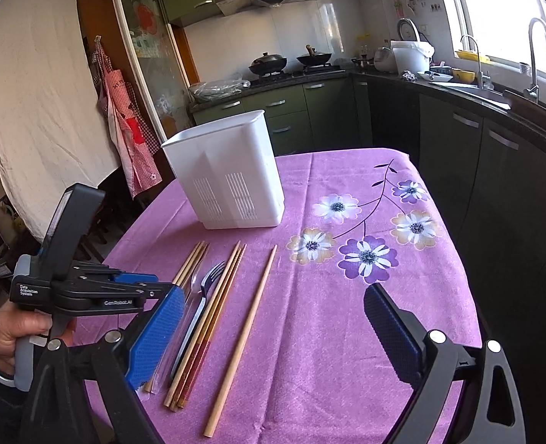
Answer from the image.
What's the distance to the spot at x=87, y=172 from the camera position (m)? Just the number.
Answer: 0.884
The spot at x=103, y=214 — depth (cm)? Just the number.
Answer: 160.5
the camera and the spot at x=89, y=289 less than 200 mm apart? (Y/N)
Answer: Y
